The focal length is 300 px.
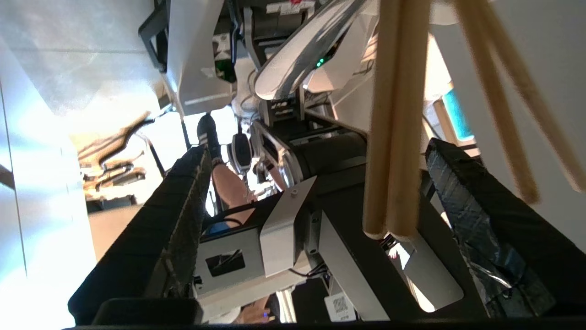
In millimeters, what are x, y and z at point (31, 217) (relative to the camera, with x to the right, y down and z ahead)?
(-498, 93, 568)

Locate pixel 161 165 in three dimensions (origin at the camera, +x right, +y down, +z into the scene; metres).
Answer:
(-0.730, -0.019, 1.673)

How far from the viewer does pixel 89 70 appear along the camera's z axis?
94.4cm

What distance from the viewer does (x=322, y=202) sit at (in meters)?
0.438

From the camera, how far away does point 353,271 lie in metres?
0.396

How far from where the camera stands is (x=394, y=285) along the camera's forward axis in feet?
1.199

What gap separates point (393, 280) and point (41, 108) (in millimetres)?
987

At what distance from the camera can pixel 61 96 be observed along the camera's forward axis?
1033 millimetres

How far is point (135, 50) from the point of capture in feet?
2.983

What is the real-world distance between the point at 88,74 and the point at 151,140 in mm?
629

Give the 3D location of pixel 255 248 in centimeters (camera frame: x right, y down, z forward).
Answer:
(-5.3, 11.8, 44.0)

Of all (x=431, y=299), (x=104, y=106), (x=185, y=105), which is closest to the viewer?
(x=431, y=299)

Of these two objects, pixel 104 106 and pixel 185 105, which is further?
pixel 104 106

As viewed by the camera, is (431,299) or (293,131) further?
(293,131)

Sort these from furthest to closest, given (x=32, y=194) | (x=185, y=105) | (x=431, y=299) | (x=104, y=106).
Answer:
(x=104, y=106) → (x=185, y=105) → (x=32, y=194) → (x=431, y=299)

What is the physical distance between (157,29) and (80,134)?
1.030 m

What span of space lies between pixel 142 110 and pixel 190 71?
693 mm

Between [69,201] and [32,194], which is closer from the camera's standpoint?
[32,194]

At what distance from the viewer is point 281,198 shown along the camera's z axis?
17.37 inches

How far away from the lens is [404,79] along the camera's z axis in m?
0.082

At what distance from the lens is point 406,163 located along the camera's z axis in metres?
0.082

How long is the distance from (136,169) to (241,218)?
181.0cm

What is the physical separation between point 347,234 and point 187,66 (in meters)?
0.524
